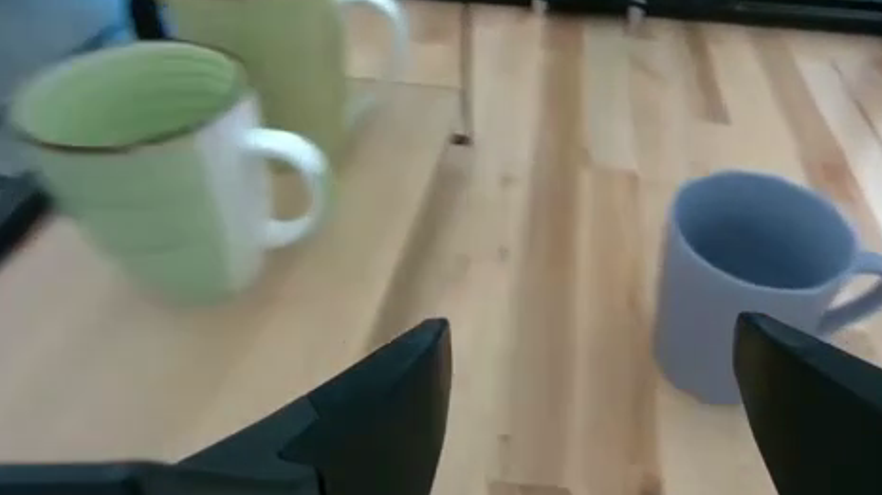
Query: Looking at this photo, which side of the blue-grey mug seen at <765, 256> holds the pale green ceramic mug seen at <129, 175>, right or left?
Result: left
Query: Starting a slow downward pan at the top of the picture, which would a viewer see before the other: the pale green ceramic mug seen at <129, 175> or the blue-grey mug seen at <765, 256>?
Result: the pale green ceramic mug
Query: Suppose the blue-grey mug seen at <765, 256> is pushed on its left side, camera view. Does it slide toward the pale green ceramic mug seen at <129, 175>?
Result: no
